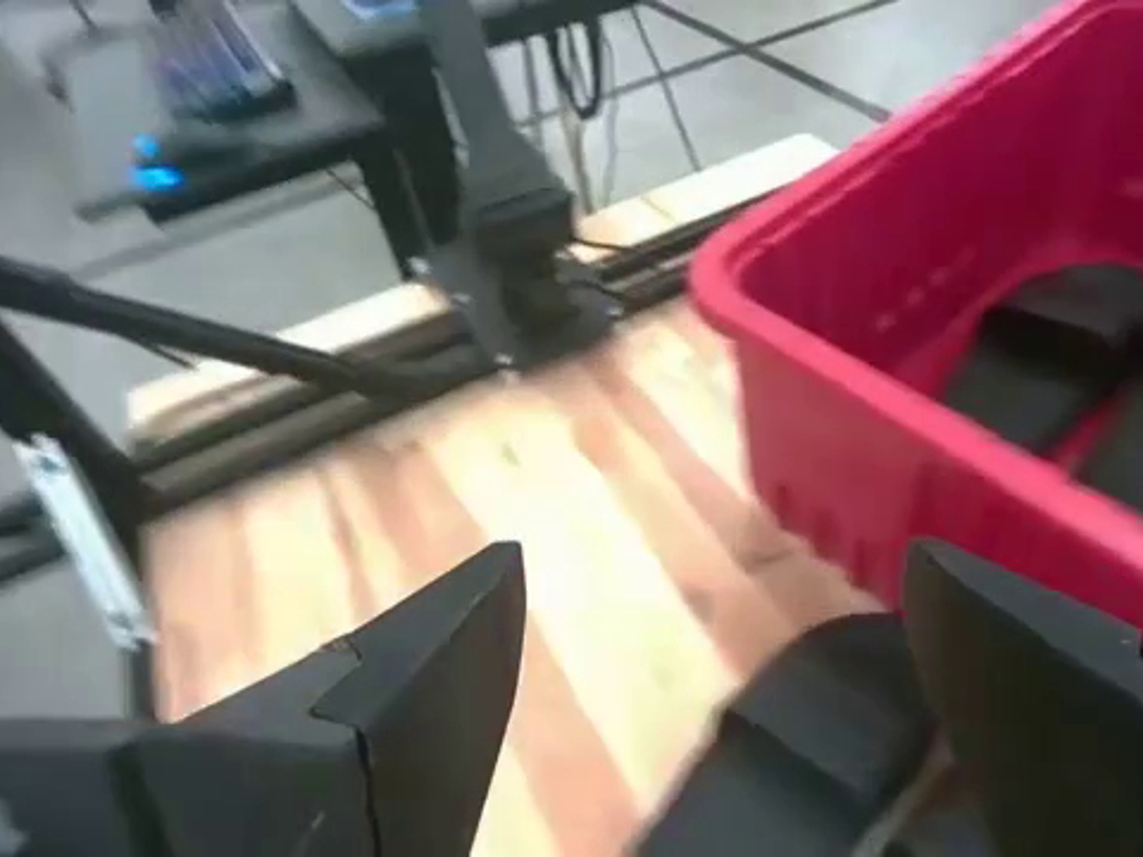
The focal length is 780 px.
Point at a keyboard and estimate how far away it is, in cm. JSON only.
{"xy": [220, 82], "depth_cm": 97.9}
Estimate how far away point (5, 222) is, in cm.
305.3
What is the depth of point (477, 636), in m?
0.084
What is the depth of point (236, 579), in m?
0.558
